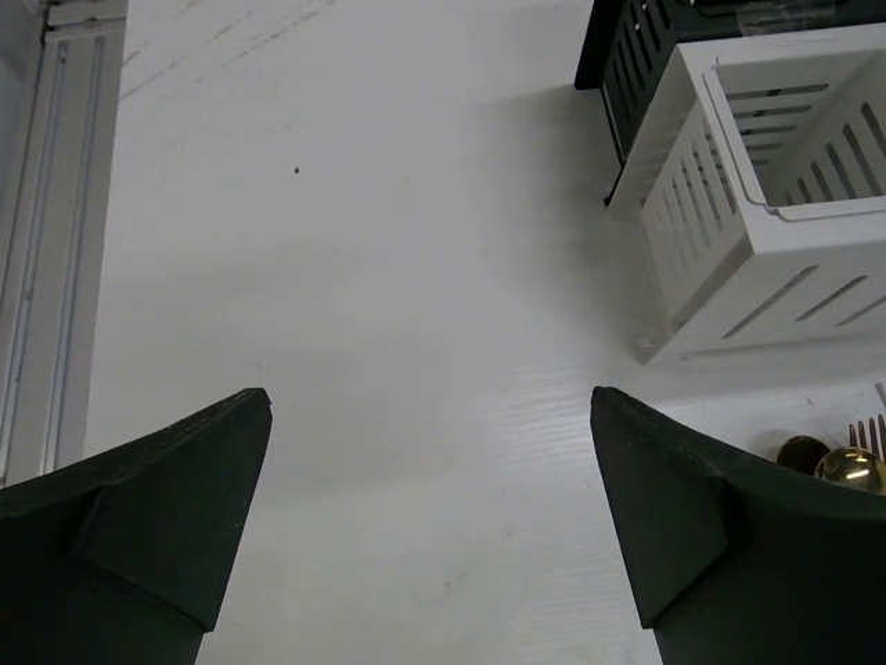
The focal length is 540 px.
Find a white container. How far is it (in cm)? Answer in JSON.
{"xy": [724, 218], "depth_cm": 22.1}
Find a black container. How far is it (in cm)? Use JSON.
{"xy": [631, 38], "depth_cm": 30.2}
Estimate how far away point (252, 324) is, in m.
0.332
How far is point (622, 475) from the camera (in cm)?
12.3
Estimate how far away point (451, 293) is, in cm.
33.6
